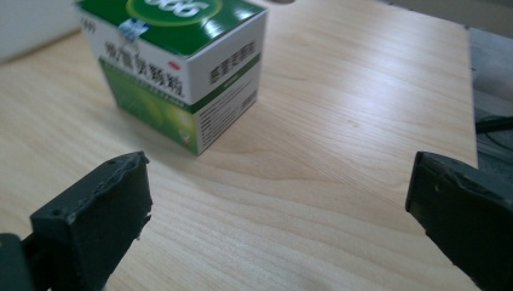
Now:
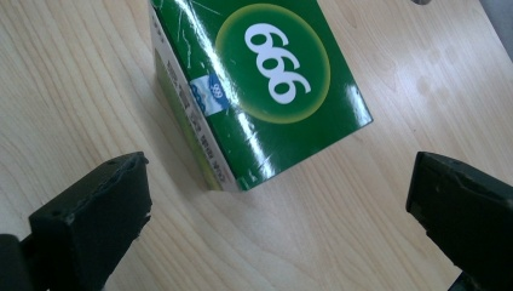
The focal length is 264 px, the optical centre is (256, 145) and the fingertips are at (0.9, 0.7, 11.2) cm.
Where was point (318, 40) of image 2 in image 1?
out of view
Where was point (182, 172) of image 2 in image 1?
[167, 154]
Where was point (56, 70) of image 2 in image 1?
[35, 133]
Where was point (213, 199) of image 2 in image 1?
[204, 160]
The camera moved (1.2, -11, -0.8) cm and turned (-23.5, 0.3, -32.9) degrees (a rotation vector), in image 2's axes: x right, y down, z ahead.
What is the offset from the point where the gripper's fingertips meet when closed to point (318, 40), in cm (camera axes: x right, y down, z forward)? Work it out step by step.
Same point in image 1: out of view, so can't triangulate
Estimated depth ≈ 12.0 cm
Right of the camera = (x - centre x) × depth / focal length = (318 - 256) × 12.0 / 264 = 2.8 cm
Down from the camera = (y - centre y) × depth / focal length = (40 - 145) × 12.0 / 264 = -4.8 cm
From the fingertips = (right, down, depth) - fingertips = (2.8, -4.8, 12.0) - (0.9, 0.7, 11.2) = (1.9, -5.5, 0.8) cm
If I closed now, would that point be between the fingertips? no
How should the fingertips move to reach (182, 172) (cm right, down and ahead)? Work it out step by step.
Same point in image 1: (167, 154)
Lens distortion: small
Without the rotation = (167, 154) rotated by (23.5, -0.3, 32.9) degrees = (199, -12)
Parallax in y = -12 - 172 = -184 px
Pixels from centre = -12 - 145 = -157 px
Depth = (focal length × move down - pixels from centre × move ahead) / parallax = (264 × (-11) - (-157) × (-0.8)) / (-184) = (-2904 - 125.6) / (-184) = -3029.6 / (-184) = 16.5 cm
Right of the camera = (x - centre x) × depth / focal length = (182 - 256) × 16.5 / 264 = -4.6 cm
Down from the camera = (y - centre y) × depth / focal length = (172 - 145) × 16.5 / 264 = 1.7 cm
From the fingertips = (right, down, depth) - fingertips = (-4.6, 1.7, 16.5) - (0.9, 0.7, 11.2) = (-5.5, 1.0, 5.3) cm
If I closed now, would that point be between the fingertips? no
